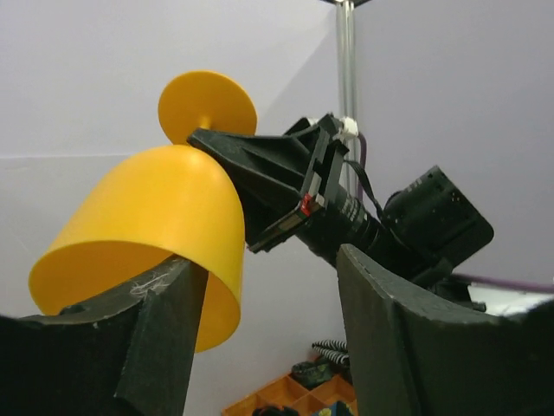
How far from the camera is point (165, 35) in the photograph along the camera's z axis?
603mm

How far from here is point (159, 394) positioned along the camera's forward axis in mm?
90

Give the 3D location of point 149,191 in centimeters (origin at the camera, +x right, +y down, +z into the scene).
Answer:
(-5.4, -0.8, 14.4)

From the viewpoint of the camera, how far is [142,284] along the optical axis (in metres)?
0.09

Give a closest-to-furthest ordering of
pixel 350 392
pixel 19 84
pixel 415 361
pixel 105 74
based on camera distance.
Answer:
pixel 415 361 < pixel 19 84 < pixel 105 74 < pixel 350 392

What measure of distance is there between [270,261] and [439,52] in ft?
1.88

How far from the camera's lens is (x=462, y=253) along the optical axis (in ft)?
0.85

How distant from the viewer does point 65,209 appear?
0.53 meters

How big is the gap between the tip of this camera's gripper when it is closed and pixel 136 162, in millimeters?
77

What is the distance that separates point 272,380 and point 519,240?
608mm

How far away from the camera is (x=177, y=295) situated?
105 mm

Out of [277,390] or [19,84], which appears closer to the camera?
[19,84]

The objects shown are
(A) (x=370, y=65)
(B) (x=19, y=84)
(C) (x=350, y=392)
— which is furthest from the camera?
(A) (x=370, y=65)

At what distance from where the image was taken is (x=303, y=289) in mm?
852

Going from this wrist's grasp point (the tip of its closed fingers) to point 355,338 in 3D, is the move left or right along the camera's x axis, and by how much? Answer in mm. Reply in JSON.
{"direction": "right", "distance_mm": 29}

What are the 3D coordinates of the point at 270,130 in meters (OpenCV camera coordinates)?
(-0.015, -0.175, 0.753)

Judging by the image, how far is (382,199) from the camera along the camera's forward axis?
851 mm

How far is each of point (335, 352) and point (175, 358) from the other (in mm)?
774

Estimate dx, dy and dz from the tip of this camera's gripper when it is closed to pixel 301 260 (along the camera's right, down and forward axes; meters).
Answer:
(0.063, 0.109, 0.692)

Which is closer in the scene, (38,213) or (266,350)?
(38,213)

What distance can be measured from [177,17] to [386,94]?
19.10 inches

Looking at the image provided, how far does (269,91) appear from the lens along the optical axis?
0.75 m

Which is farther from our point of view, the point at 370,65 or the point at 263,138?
the point at 370,65

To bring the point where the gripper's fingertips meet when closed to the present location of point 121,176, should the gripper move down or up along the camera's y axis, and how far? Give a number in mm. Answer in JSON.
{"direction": "up", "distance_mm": 32}

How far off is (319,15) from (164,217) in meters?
0.85

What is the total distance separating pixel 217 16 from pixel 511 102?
57.5 cm

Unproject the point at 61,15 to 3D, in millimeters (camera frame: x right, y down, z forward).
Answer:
(-327, -293, 506)
